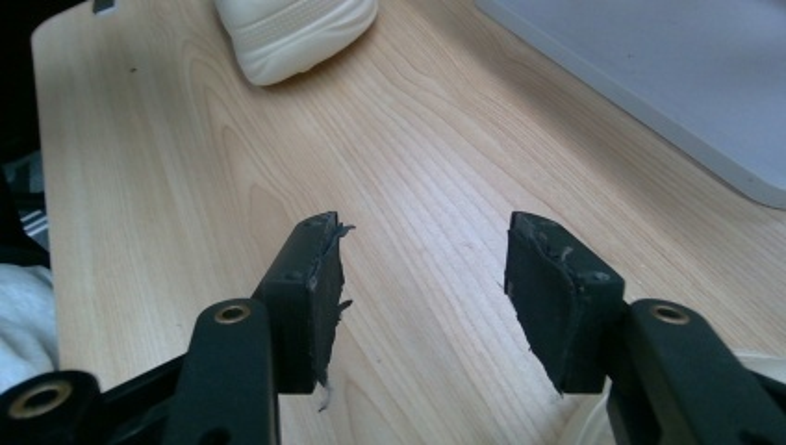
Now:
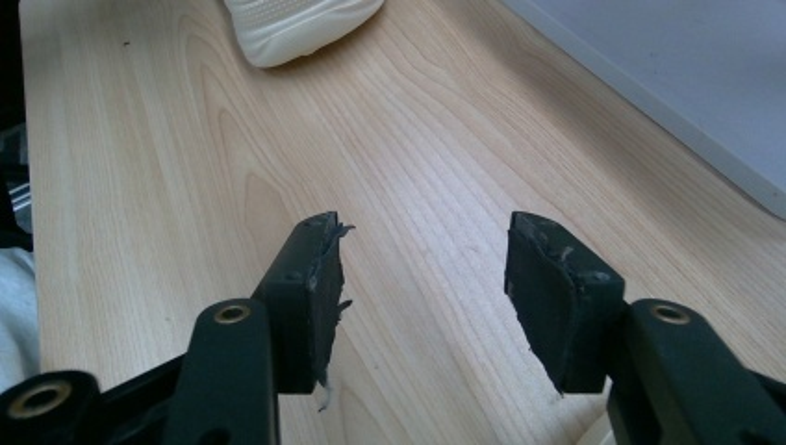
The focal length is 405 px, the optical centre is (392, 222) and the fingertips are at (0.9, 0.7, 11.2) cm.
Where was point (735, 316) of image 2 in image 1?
[718, 296]
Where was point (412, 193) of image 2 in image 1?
[407, 196]
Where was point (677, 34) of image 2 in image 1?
[653, 35]
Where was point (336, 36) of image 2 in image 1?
[331, 52]
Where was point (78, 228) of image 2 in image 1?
[93, 244]
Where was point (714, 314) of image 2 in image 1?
[698, 295]
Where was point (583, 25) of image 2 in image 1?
[562, 30]
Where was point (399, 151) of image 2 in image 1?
[394, 157]
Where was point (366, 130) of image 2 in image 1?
[362, 140]
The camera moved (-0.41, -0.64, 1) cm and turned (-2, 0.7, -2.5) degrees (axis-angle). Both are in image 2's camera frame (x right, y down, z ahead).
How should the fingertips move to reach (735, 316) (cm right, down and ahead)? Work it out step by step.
In image 1: (718, 296)
Lens distortion: small
Without the rotation = (718, 296) rotated by (2, -0.7, 2.5) degrees = (705, 295)
Shift in x = 705 - 735 = -30 px
Pixels from centre = 705 - 392 = 313 px
Depth = (focal length * move right - pixels from centre * move ahead) / shift = (405 * (-0.41) - 313 * 1) / (-30) = (-166.05 - 313) / (-30) = -479.05 / (-30) = 16.0 cm
Right of the camera ≈ 13.7 cm
Down from the camera ≈ 3.8 cm
Offset = (right, down, depth) - fingertips = (13.7, 3.8, 16.0) - (0.9, 0.7, 11.2) = (12.8, 3.1, 4.8) cm
If I closed now, would that point be between the fingertips? no
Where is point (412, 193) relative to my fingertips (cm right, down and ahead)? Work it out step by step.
In image 1: (407, 196)
Lens distortion: small
Without the rotation = (407, 196) rotated by (2, -0.7, 2.5) degrees = (404, 182)
Shift in y = 182 - 193 = -11 px
Pixels from centre = 182 - 222 = -40 px
Depth = (focal length * move down - pixels from centre * move ahead) / shift = (405 * (-0.64) - (-40) * 1) / (-11) = (-259.2 - (-40)) / (-11) = -219.2 / (-11) = 19.9 cm
Right of the camera = (x - centre x) * depth / focal length = (412 - 392) * 19.9 / 405 = 1.0 cm
Down from the camera = (y - centre y) * depth / focal length = (193 - 222) * 19.9 / 405 = -1.4 cm
Offset = (right, down, depth) - fingertips = (1.0, -1.4, 19.9) - (0.9, 0.7, 11.2) = (0.1, -2.1, 8.7) cm
If I closed now, would that point be between the fingertips? no
